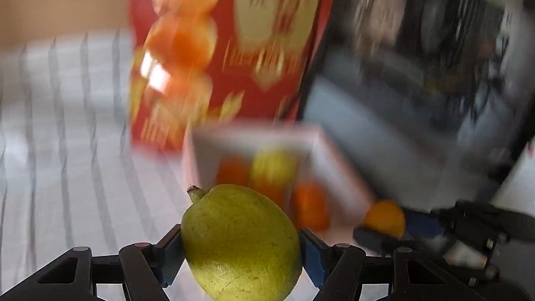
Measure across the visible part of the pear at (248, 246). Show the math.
Actual size ≈ 5.3 cm
Edge pixels: (183, 246), (299, 246)
Size in pixels = 299 - 183 = 116 px
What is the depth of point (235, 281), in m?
0.11
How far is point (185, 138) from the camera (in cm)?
35.5
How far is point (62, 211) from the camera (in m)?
0.29
